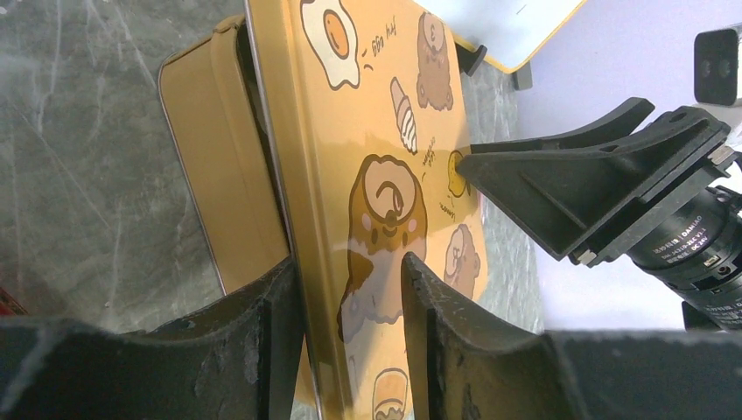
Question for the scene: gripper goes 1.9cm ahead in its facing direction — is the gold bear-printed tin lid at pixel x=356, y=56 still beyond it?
Yep

